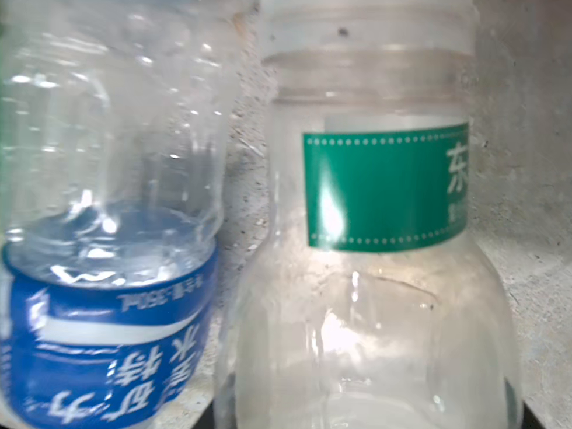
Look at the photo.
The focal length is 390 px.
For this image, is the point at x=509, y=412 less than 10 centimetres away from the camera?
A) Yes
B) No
A
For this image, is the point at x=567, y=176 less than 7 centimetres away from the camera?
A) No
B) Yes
A
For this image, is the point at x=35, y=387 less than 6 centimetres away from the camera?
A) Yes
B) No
B
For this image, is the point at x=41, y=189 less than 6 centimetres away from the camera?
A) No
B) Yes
A
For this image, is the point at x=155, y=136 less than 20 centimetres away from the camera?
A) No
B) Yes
B
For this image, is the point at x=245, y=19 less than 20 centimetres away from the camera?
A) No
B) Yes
B
